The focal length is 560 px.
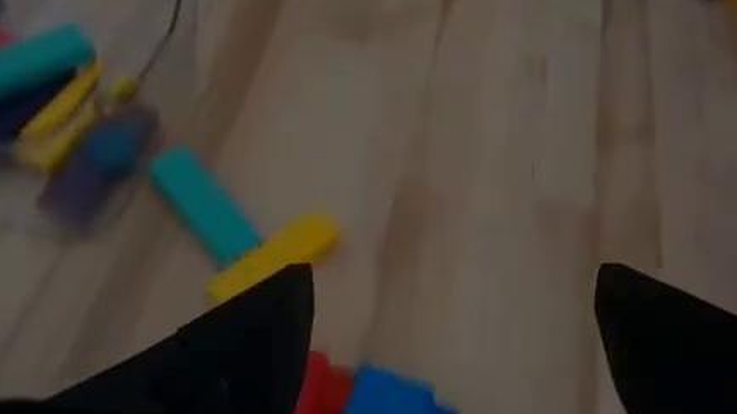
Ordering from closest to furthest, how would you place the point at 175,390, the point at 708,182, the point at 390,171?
the point at 175,390, the point at 390,171, the point at 708,182

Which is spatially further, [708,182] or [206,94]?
[708,182]

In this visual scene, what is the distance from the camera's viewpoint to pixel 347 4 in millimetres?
420

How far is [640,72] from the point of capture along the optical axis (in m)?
0.44

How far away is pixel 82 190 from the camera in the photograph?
302 mm

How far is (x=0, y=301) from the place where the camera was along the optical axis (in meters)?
0.28

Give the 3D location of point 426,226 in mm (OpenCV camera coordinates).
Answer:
(36, 12, 342)

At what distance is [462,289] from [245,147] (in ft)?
0.52

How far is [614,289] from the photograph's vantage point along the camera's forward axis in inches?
3.80

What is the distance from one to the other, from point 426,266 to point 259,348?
25.7cm

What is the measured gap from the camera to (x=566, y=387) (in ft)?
1.01

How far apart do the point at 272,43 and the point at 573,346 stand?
281 mm

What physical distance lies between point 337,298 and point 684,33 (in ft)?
1.32

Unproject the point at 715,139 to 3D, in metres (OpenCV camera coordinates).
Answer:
(0.278, -0.054, 0.420)

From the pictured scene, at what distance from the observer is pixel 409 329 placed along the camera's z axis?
310 mm

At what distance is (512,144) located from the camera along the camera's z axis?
1.258 feet

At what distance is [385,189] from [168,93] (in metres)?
0.15

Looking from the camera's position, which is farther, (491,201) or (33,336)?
(491,201)

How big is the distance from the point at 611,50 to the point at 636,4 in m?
0.08

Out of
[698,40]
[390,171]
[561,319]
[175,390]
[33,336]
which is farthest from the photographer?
[698,40]

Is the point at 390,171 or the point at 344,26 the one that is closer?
the point at 390,171

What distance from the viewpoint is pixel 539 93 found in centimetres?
41.0

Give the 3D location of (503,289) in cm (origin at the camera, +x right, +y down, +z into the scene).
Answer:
(8.2, 5.0, 32.9)
